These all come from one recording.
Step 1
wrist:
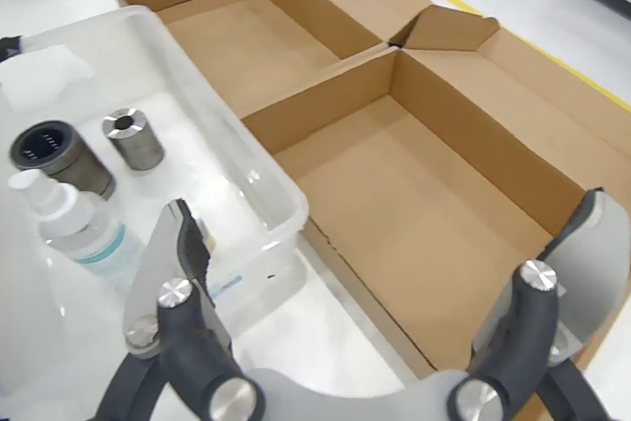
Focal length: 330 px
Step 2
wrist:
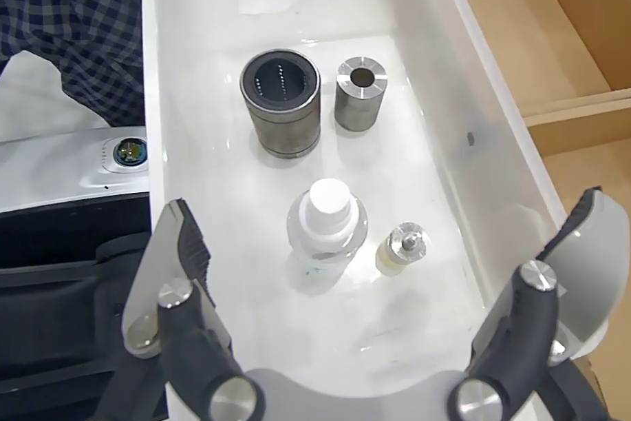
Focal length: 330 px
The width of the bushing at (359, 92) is 34 millimetres.
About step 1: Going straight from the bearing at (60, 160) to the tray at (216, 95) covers 131 millimetres.
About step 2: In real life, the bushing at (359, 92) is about 60 millimetres long.
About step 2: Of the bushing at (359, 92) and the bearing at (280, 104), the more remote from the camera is the bushing.
